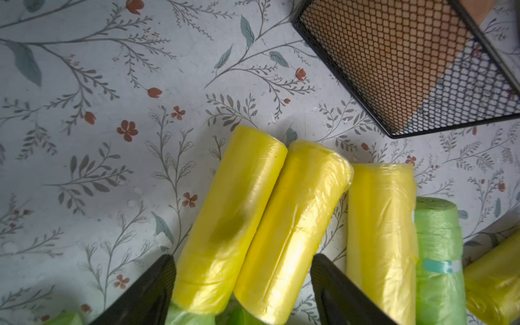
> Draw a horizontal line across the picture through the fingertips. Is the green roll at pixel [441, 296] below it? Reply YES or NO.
YES
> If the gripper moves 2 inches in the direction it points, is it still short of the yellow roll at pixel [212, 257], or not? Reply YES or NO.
NO
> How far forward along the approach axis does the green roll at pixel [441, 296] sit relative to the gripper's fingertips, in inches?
1.2 inches
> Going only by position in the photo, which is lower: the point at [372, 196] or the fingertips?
The fingertips
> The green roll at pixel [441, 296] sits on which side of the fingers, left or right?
Right
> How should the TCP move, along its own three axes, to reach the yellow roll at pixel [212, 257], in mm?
25 millimeters to the left, then 28 millimeters down, then 24 millimeters forward
